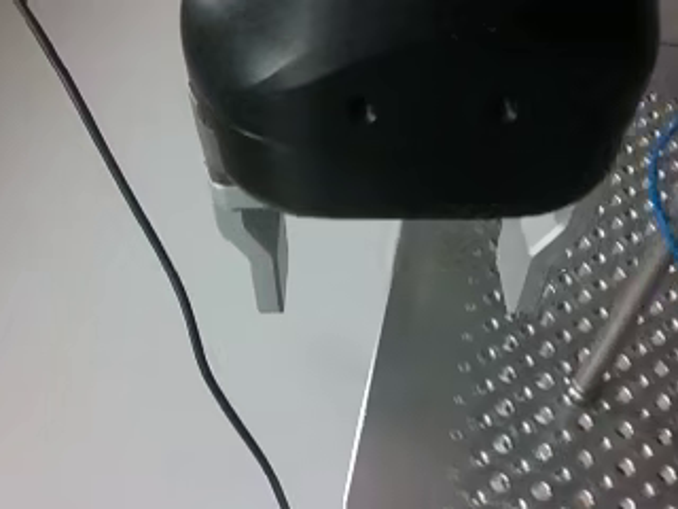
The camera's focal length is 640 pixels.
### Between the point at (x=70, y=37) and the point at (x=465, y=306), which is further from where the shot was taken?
The point at (x=70, y=37).

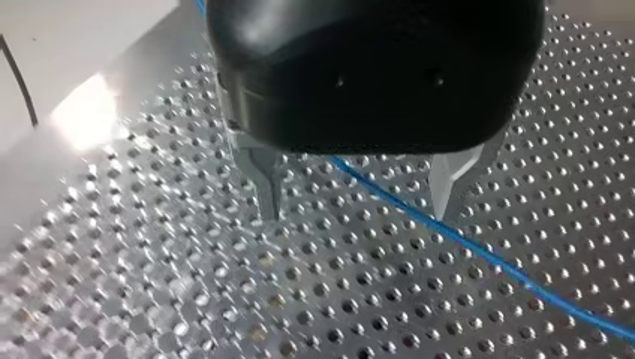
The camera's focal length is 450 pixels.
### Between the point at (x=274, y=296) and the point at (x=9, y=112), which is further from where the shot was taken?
The point at (x=9, y=112).

